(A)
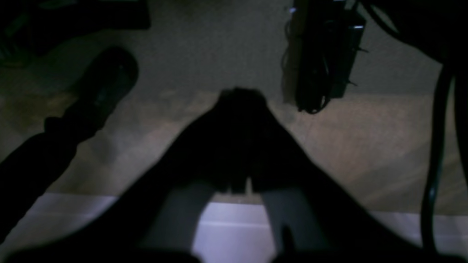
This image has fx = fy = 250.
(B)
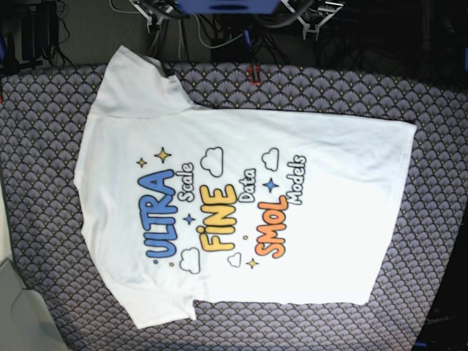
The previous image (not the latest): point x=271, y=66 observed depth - 0.61 m
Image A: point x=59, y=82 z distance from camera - 0.67 m
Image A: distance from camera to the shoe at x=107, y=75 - 0.59 m
